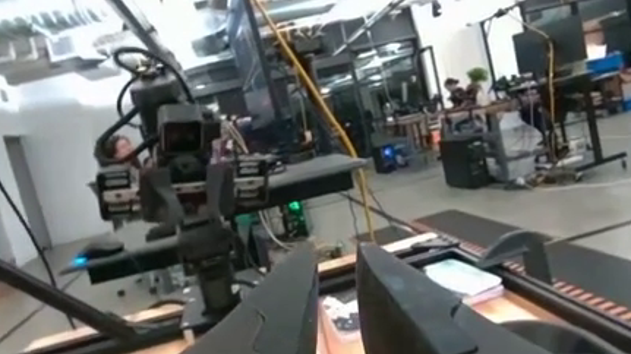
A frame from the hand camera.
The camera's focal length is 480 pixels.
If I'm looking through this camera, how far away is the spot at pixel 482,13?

roughly 511 centimeters

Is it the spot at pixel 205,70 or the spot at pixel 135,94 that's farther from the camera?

the spot at pixel 205,70

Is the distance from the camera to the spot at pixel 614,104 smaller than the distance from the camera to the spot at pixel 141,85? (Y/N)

N

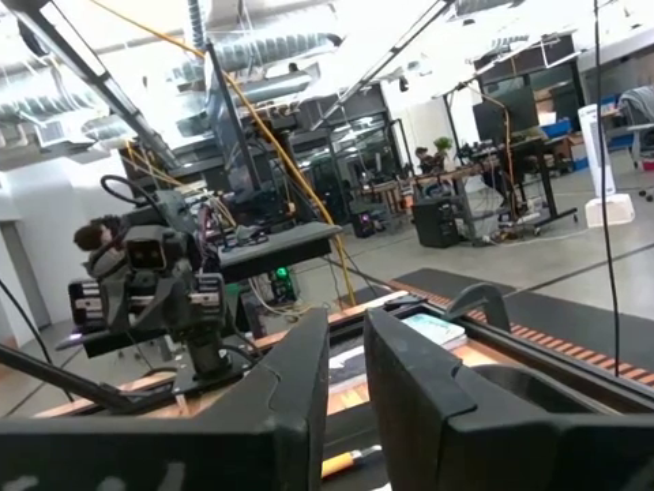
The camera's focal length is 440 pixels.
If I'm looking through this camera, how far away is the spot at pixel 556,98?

roughly 520 centimeters

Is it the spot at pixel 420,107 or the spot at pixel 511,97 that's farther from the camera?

the spot at pixel 420,107

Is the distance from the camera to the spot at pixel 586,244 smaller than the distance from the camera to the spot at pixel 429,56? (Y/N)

Y

